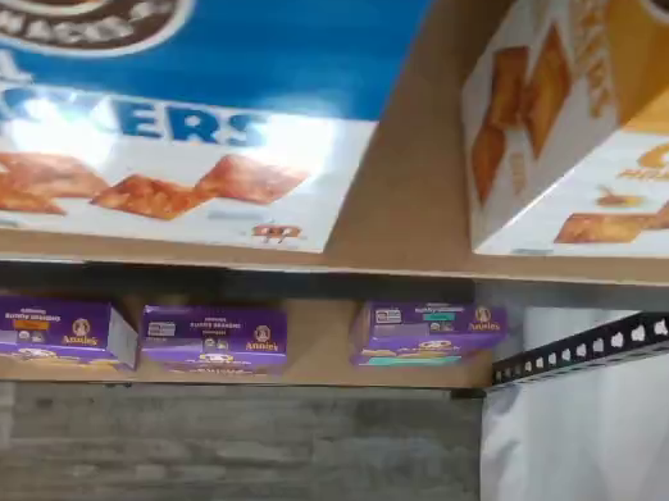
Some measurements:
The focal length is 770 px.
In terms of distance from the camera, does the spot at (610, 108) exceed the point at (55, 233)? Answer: no
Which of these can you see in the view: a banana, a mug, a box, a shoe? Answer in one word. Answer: Box
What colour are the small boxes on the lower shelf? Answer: Purple
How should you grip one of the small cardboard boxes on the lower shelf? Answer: Hold it gently by its opposite sides so the cardboard does not get crushed.
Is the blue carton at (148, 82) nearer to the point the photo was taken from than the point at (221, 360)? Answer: yes
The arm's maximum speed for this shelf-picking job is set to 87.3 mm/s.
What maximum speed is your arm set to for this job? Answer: My arm's maximum speed is set to 87.3 mm/s.
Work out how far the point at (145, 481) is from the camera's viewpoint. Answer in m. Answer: approx. 0.989 metres
